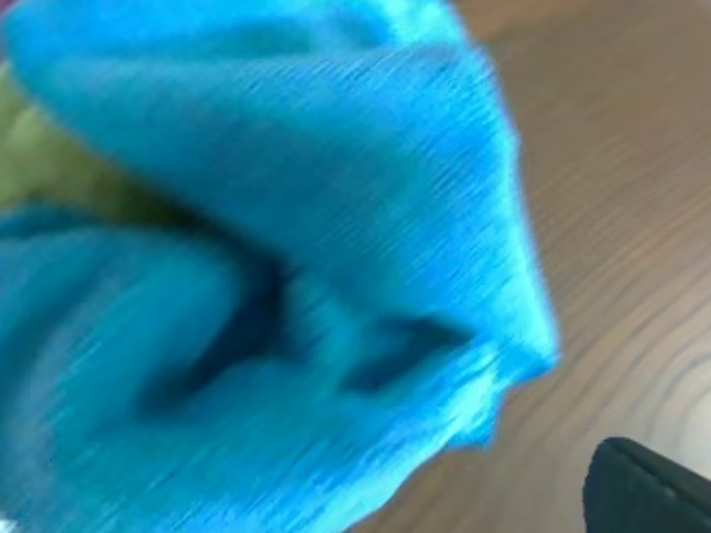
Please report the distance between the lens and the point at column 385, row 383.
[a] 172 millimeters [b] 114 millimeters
a

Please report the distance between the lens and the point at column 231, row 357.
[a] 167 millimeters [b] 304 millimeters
a

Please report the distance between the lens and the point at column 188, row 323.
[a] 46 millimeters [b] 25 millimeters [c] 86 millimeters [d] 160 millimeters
d

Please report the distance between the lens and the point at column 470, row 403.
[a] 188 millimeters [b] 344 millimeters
a

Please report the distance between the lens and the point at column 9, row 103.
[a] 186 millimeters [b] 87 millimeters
a

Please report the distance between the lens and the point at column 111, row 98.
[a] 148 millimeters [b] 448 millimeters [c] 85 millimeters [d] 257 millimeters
a

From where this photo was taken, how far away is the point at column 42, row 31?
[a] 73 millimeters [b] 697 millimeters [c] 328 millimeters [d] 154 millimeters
d

